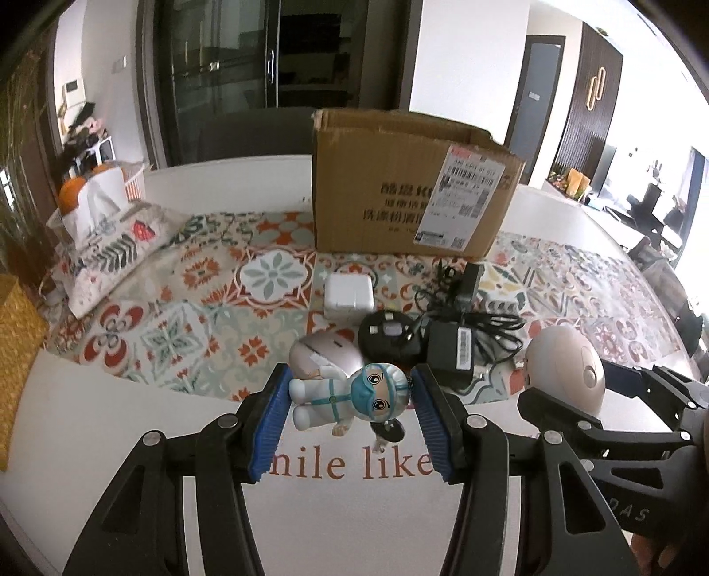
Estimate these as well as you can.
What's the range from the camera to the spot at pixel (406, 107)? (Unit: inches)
44.7 in.
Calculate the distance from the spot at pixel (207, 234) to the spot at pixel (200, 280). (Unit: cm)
10.3 cm.
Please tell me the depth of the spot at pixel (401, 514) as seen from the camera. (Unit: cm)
14.9 cm.
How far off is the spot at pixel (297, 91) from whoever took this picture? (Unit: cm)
244.5 cm.
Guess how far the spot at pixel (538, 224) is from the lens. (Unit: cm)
46.5 cm.
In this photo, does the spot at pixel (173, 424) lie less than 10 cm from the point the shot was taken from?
No.
